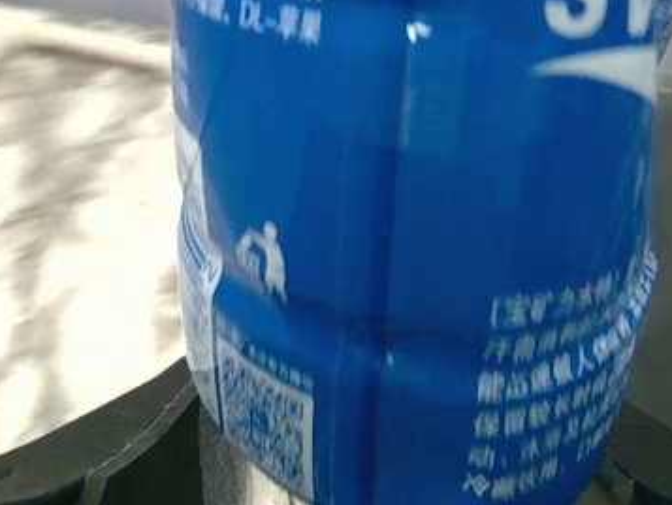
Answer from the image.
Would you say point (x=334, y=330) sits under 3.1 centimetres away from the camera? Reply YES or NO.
NO
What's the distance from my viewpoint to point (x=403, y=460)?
7.0 centimetres
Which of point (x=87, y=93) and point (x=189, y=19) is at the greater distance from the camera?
Point (x=87, y=93)
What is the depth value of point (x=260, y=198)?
6.5 centimetres
